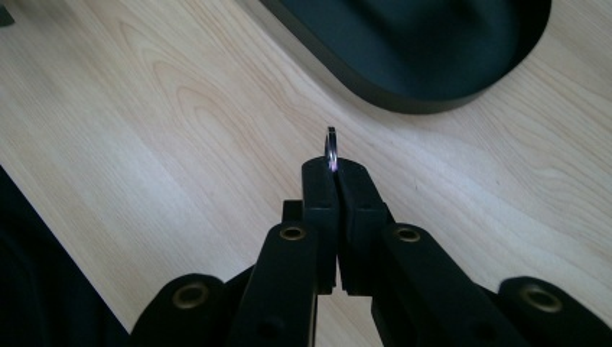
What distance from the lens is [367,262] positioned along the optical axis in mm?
81

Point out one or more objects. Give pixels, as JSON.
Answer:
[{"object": "thin metal ring", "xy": [331, 148]}]

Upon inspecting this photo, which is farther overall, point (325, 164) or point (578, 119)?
point (578, 119)

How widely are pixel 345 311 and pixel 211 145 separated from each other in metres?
0.15

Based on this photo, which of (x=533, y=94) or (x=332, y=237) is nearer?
(x=332, y=237)

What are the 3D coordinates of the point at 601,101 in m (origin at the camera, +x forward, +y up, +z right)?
(0.219, 0.050, 0.207)

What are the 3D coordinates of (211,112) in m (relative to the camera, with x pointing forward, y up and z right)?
(0.232, 0.045, -0.070)

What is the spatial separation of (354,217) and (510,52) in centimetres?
22.1

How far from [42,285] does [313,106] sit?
230 millimetres

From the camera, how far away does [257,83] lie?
23.3 centimetres

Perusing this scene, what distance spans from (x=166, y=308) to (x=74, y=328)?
0.747ft

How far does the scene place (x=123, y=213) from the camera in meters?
0.23

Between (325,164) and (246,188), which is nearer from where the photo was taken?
(325,164)

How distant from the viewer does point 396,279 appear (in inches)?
2.53

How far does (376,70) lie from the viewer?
22.8 cm

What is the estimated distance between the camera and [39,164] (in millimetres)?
233

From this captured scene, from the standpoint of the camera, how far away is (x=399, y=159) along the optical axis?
22.0 cm

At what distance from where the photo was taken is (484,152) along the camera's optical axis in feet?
0.71
